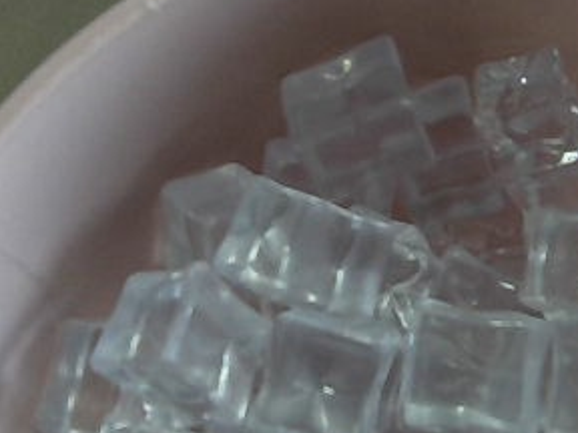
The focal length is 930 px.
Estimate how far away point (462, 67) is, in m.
0.193
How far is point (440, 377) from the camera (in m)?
0.173
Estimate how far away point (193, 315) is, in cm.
17.0
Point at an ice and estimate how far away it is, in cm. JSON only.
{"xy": [474, 363], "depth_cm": 17.4}
